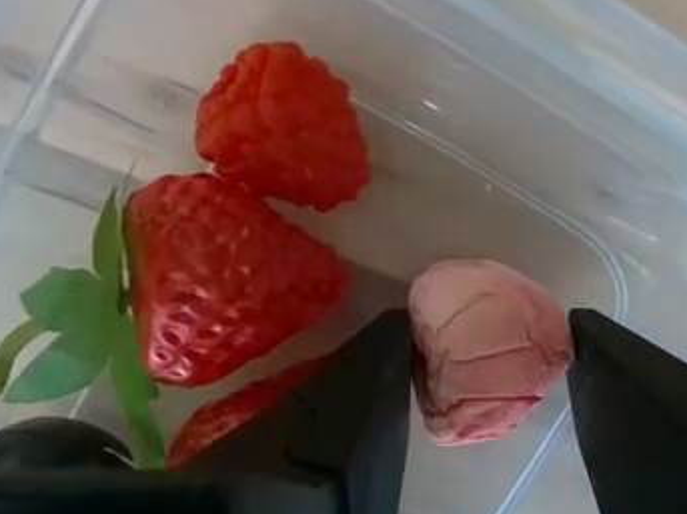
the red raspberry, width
Approx. 2.8 cm.
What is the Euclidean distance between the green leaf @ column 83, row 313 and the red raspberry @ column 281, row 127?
Approx. 5.4 cm.
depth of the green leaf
Approx. 11.7 cm.
